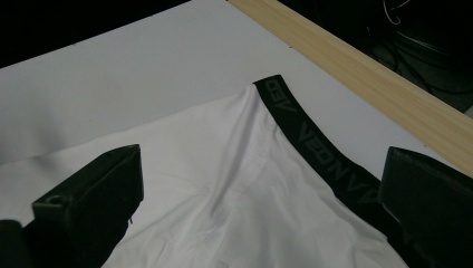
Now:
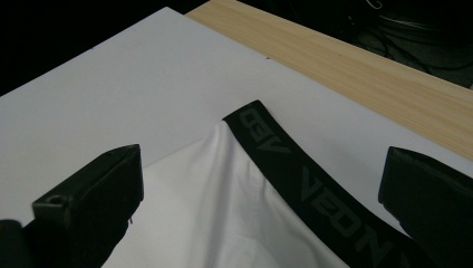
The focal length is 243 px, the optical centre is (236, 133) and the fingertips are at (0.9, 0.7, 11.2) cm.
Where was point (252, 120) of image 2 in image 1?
[274, 87]
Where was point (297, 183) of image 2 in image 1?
[297, 131]
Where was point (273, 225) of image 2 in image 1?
[278, 151]
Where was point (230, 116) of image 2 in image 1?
[258, 82]
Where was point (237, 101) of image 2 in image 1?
[261, 73]
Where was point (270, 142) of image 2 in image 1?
[283, 103]
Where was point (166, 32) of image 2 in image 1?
[213, 13]
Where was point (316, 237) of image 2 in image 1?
[304, 161]
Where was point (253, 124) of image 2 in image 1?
[274, 90]
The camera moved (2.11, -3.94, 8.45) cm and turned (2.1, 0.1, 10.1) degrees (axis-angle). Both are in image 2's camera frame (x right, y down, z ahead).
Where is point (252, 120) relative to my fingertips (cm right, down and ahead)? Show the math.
In image 1: (274, 87)
Lens distortion: small
With the camera's turn undone = (274, 87) rotated by (-2.1, -0.1, -10.1) degrees = (265, 90)
Parallax in y = 90 − 120 = -30 px
Pixels from centre = 90 − 133 = -43 px
Depth = (focal length × move down − pixels from centre × move ahead) / parallax = (243 × (-3.94) − (-43) × 8.45) / (-30) = (-957.42 − (-363.35)) / (-30) = -594.07 / (-30) = 19.8 cm
Right of the camera = (x − centre x) × depth / focal length = (252 − 236) × 19.8 / 243 = 1.3 cm
Down from the camera = (y − centre y) × depth / focal length = (120 − 133) × 19.8 / 243 = -1.1 cm
From the fingertips = (right, down, depth) − fingertips = (1.3, -1.1, 19.8) − (0.9, 0.7, 11.2) = (0.4, -1.8, 8.6) cm
Between the fingers? no
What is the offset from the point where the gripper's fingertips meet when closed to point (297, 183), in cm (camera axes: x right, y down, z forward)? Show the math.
In image 1: (297, 131)
Lens distortion: small
With the camera's turn undone = (297, 131) rotated by (-2.1, -0.1, -10.1) degrees = (296, 129)
Parallax in y = 129 − 183 = -54 px
Pixels from centre = 129 − 133 = -4 px
Depth = (focal length × move down − pixels from centre × move ahead) / parallax = (243 × (-3.94) − (-4) × 8.45) / (-54) = (-957.42 − (-33.8)) / (-54) = -923.62 / (-54) = 17.1 cm
Right of the camera = (x − centre x) × depth / focal length = (297 − 236) × 17.1 / 243 = 4.3 cm
Down from the camera = (y − centre y) × depth / focal length = (183 − 133) × 17.1 / 243 = 3.5 cm
From the fingertips = (right, down, depth) − fingertips = (4.3, 3.5, 17.1) − (0.9, 0.7, 11.2) = (3.4, 2.8, 5.9) cm
Between the fingers? no
